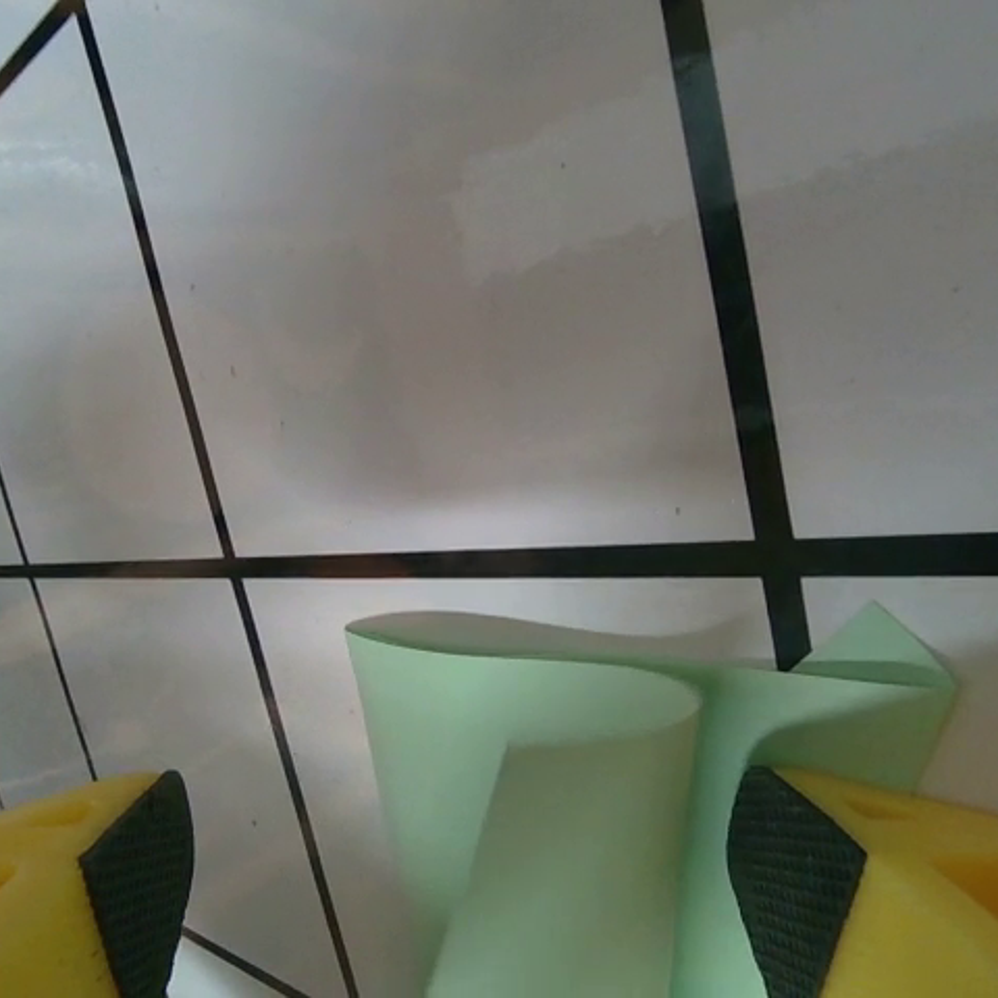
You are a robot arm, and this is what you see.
From the wrist camera view, is the curled paper at [587, 832] on the gripper's left side?
Nope
